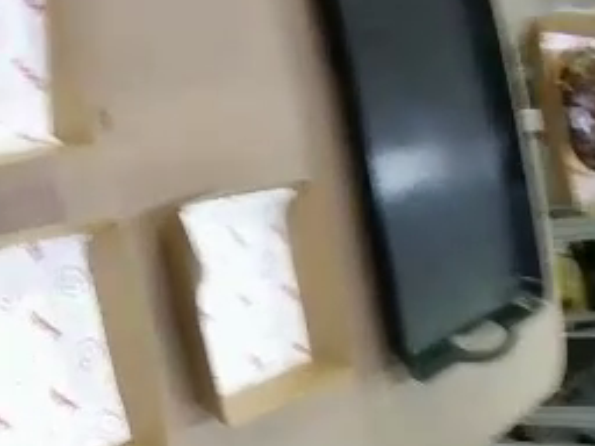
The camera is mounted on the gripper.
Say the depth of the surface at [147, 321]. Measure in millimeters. Roughly 492 millimeters.
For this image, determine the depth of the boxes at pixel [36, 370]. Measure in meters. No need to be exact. Roughly 0.45 meters.
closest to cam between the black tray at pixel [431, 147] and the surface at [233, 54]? The surface at [233, 54].
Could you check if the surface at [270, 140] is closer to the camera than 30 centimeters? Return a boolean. False
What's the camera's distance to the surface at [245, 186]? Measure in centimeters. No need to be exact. Roughly 59 centimeters.
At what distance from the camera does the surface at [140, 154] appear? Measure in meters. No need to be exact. Roughly 0.53 meters.
